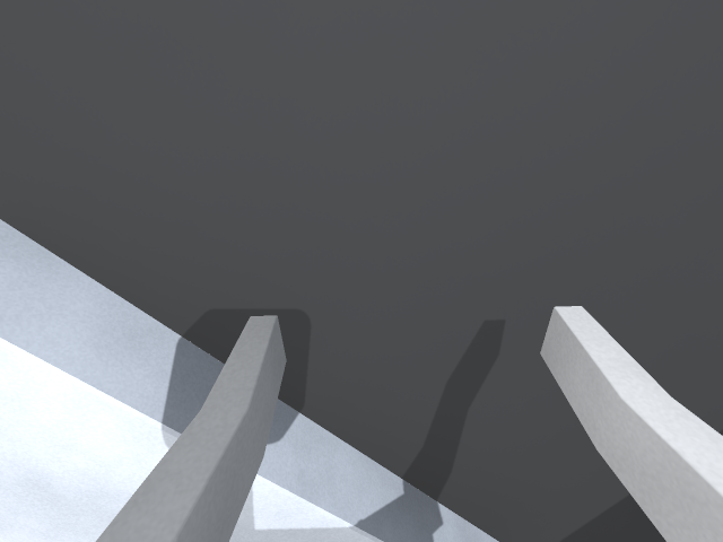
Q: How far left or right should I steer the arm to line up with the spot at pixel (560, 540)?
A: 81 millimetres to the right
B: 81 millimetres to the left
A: A
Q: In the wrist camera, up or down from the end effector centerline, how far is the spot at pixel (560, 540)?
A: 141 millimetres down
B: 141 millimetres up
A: A
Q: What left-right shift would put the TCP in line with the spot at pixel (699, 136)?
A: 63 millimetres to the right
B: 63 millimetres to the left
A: A
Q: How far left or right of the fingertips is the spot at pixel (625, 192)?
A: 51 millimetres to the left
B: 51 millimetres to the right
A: B
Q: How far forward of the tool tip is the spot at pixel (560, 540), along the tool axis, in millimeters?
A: 17 millimetres.
